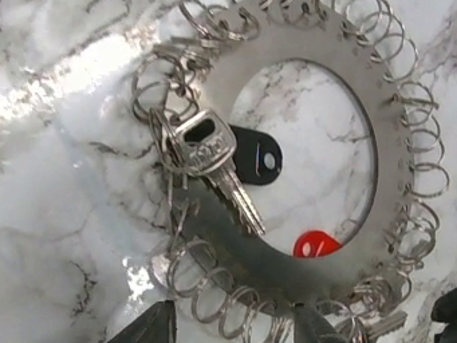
In a copy of this image mirrored top-to-bottom, is the red tag at (315, 243) to the left or right of the silver key at (205, 161)?
right
In this photo, which edge of the red tag at (315, 243) faces toward the silver key at (205, 161): right or left?
left
